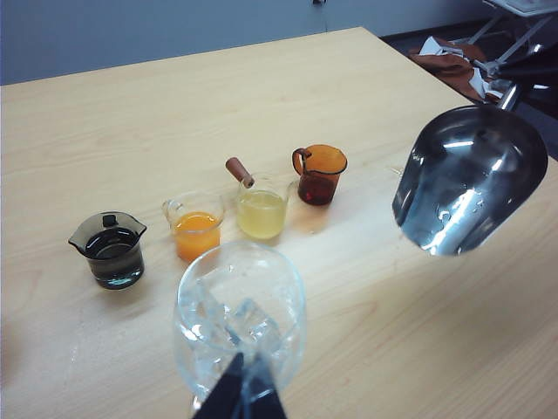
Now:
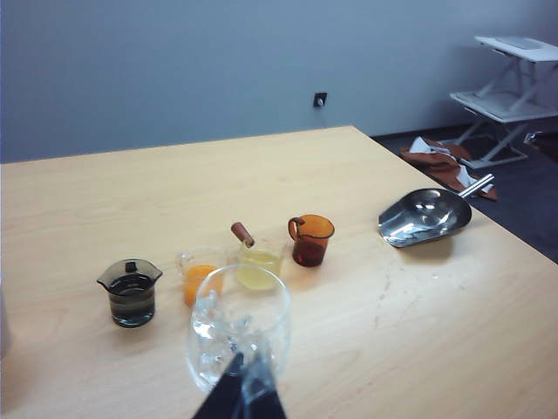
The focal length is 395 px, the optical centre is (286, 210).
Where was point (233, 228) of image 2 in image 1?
[228, 164]
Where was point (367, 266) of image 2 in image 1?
[383, 201]
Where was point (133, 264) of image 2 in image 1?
[112, 217]
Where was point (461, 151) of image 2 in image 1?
[475, 51]
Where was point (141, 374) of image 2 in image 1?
[133, 343]
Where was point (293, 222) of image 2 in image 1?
[298, 154]
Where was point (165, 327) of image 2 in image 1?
[157, 286]
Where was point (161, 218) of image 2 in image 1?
[144, 154]
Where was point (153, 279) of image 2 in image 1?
[136, 235]
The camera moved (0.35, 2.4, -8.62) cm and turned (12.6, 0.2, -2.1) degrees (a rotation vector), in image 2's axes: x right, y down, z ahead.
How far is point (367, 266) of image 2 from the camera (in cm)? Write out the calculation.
In image 1: (383, 201)
Lens distortion: small
Corrected for the turn = (383, 201) rotated by (-12.6, -0.2, 2.1) degrees = (382, 292)
Parallax in y = 292 − 266 = 26 px
Pixels from centre = 292 − 210 = 82 px
Depth = (focal length × move down − pixels from centre × move ahead) ÷ parallax = (395 × 2.4 − 82 × (-8.62)) ÷ 26 = (948 − (-706.84)) ÷ 26 = 1654.84 ÷ 26 = 63.6 cm
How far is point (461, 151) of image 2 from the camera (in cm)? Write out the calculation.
In image 1: (475, 51)
Lens distortion: small
Corrected for the turn = (475, 51) rotated by (-12.6, -0.2, 2.1) degrees = (466, 152)
Parallax in x = 466 − 461 = 5 px, too small to triangulate
Depth by eye ≈ 289.8 cm
